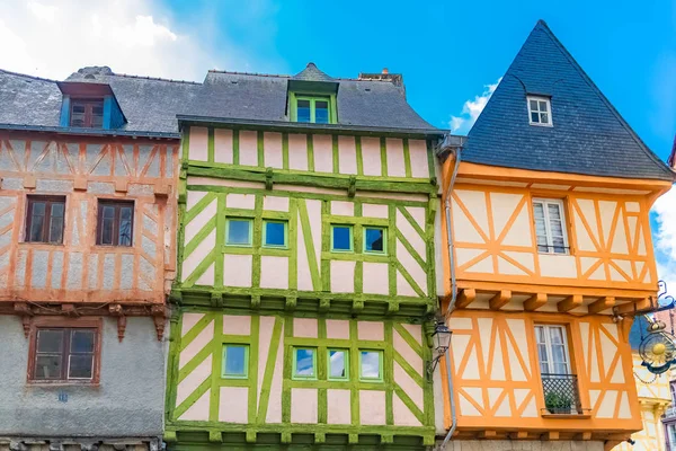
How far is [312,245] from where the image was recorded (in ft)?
46.0

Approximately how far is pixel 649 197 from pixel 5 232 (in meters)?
10.8

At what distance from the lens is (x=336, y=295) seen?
13.6m

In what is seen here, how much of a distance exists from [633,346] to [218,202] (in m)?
16.1

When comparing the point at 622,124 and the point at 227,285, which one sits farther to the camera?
the point at 622,124

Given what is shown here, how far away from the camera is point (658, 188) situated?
1532 centimetres

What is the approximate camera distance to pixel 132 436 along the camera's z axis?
12.5 metres

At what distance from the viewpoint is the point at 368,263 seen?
46.3 feet

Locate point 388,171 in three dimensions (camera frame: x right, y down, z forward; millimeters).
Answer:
(848, -905, 14734)

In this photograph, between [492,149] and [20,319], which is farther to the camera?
[492,149]

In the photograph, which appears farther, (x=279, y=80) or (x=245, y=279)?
(x=279, y=80)

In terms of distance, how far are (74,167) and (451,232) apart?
612 centimetres

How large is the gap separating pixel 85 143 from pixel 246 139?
2567 mm

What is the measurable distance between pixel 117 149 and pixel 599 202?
824 centimetres

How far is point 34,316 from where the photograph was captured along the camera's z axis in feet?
42.0

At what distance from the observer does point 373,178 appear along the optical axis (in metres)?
14.6

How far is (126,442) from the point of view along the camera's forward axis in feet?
40.9

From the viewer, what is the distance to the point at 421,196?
1475 cm

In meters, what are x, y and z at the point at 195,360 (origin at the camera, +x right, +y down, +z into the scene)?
(-2.15, 2.03, 13.14)

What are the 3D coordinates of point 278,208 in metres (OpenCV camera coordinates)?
(-0.96, -0.28, 14.14)

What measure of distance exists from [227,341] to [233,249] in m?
1.44
